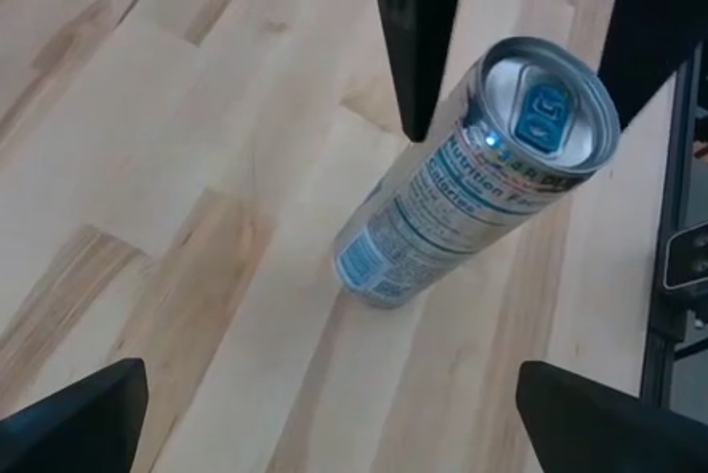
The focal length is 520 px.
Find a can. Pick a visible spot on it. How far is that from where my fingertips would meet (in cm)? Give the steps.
Where the fingertips would meet: at (334, 383), depth ~ 11.0 cm
Can: at (522, 140), depth ~ 15.6 cm
Forward = object depth - fingertip depth = 15.6 - 11.0 = 4.6 cm
Right of the fingertips ~ 6.2 cm
Down from the fingertips ~ -6.5 cm
Total distance = sqrt(forward**2 + right**2 + down**2) = sqrt(4.6**2 + 6.2**2 + (-6.5)**2) = 10.1 cm
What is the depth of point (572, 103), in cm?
16.5
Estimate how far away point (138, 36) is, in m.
0.293
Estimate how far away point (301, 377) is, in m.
0.254
